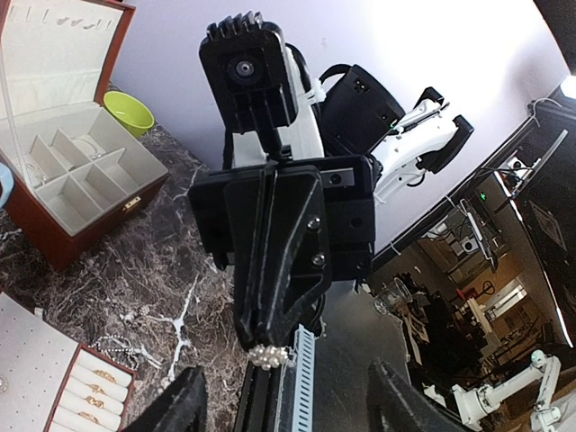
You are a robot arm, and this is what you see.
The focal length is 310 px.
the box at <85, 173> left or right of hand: left
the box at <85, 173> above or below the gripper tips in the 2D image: above
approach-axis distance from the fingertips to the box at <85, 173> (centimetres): 29.5
